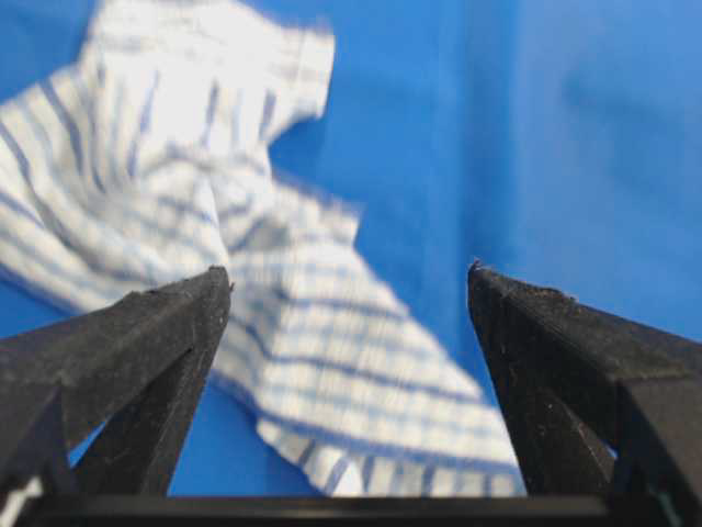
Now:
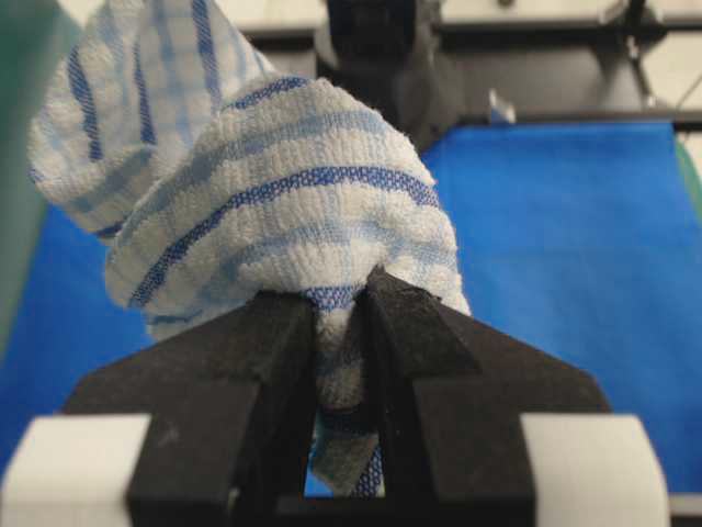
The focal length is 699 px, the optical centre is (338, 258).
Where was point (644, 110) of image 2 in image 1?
out of view
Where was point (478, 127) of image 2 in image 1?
out of view
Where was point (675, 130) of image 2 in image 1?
out of view
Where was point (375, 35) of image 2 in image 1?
out of view
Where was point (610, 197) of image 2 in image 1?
out of view
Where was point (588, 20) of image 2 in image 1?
out of view
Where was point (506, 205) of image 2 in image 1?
out of view
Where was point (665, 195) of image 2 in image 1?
out of view
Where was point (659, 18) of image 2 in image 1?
out of view
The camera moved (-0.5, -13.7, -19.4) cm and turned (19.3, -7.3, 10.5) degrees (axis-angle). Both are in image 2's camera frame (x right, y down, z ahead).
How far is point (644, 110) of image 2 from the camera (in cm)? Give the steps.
Match in image 1: out of view, so can't triangulate
Depth ≈ 78.0 cm
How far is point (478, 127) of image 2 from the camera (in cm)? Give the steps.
Match in image 1: out of view, so can't triangulate
Depth ≈ 78.5 cm
